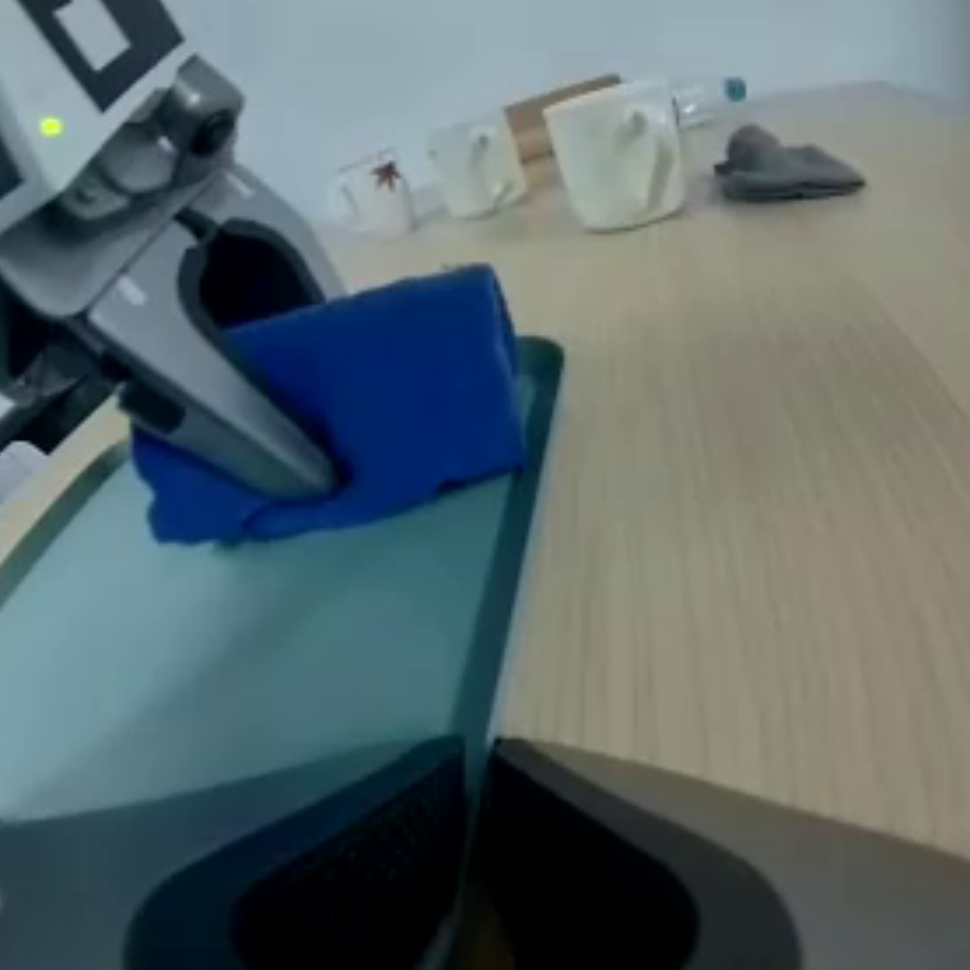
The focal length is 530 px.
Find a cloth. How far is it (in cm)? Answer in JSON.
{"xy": [355, 407], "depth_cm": 16.3}
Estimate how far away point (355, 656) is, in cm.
14.2
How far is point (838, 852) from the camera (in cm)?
8.0
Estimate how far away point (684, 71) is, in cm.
66.4
